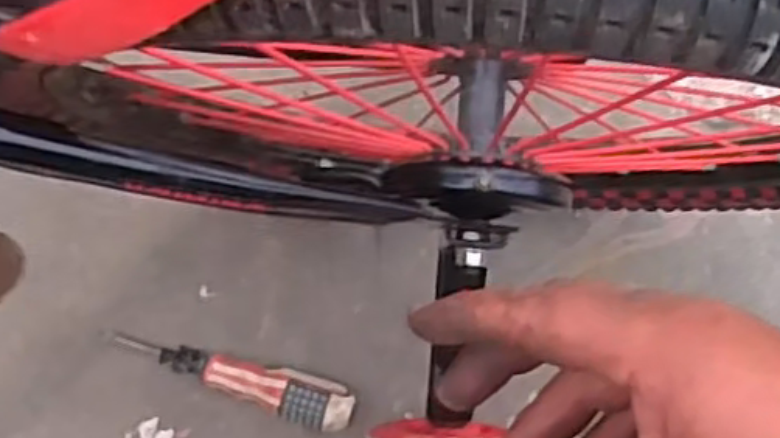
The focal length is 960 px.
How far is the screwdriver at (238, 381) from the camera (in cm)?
71.5
